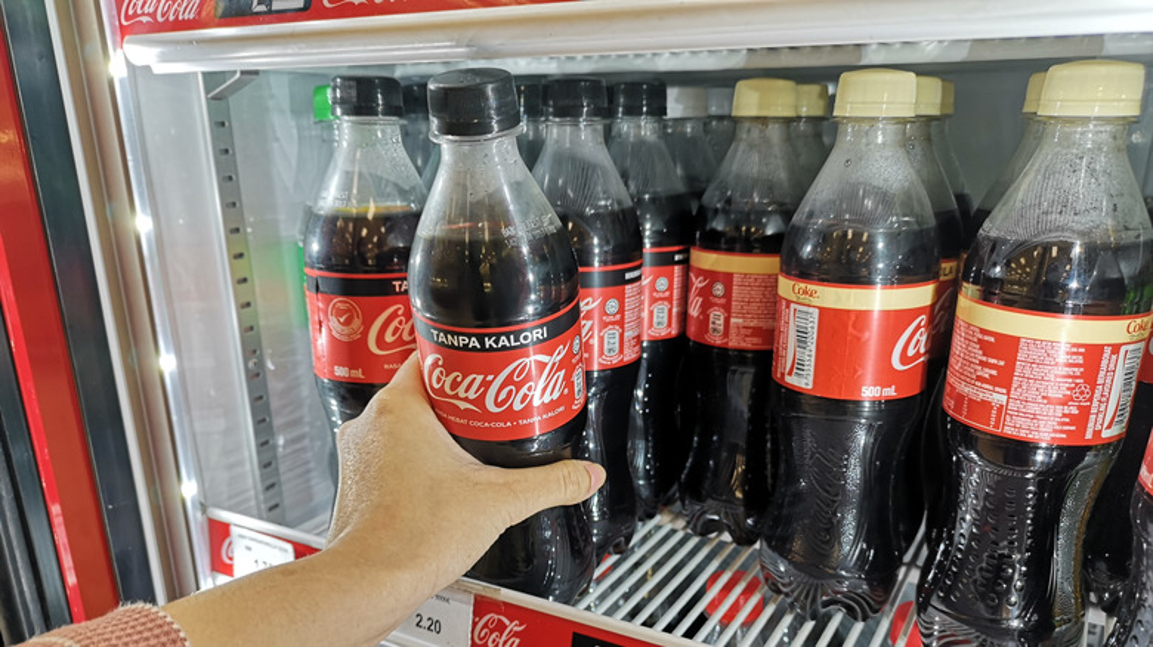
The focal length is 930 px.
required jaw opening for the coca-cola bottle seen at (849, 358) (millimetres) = 59
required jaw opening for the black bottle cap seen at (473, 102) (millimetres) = 29
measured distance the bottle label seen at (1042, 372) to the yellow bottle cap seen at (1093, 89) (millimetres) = 93
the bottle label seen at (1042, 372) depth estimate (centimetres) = 31.1
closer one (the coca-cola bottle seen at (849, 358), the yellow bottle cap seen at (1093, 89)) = yellow bottle cap
